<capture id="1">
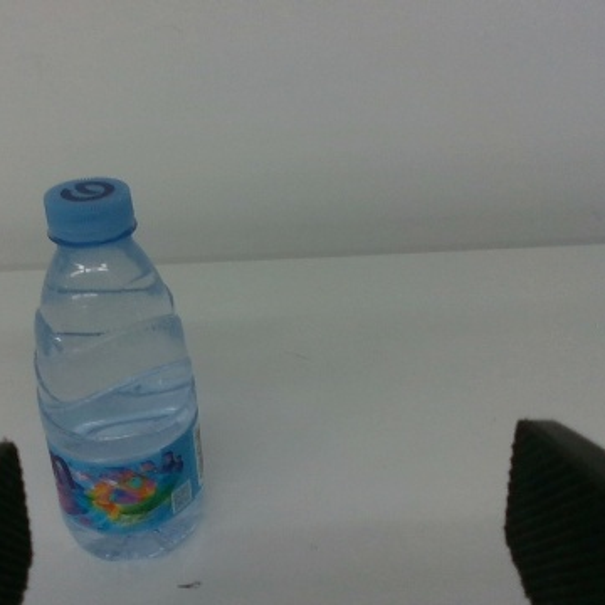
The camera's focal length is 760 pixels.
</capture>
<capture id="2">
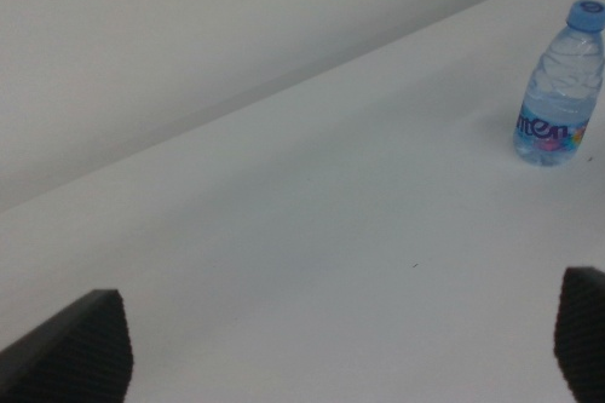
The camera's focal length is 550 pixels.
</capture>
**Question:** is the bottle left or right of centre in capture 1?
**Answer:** left

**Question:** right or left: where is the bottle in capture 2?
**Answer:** right

